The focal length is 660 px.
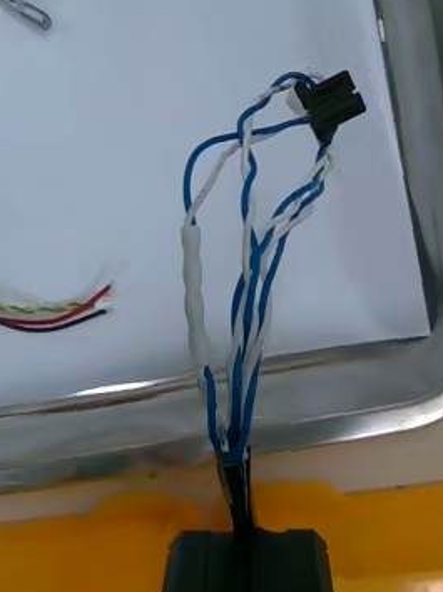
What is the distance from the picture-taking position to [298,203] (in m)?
0.23

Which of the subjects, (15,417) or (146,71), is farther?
(15,417)

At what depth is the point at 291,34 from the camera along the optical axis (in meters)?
0.22

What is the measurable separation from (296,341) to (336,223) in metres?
0.05

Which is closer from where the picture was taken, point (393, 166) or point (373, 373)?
point (393, 166)

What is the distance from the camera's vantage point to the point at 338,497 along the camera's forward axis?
0.884 feet

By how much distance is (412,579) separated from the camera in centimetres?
20.8

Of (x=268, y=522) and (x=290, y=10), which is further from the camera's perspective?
(x=268, y=522)

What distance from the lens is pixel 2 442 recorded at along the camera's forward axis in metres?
0.27

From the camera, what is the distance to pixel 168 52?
22.1cm

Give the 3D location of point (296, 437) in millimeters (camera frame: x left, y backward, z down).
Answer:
(-27, -244, 51)

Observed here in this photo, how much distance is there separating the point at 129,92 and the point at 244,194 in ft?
0.18

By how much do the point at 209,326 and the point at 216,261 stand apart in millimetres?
26

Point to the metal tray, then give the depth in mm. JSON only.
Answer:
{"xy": [440, 198], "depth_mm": 220}

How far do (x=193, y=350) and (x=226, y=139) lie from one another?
82 millimetres

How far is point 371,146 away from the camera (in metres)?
0.23

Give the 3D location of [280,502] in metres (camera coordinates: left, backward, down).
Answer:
(-0.023, -0.267, 0.080)

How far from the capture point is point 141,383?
0.26 m
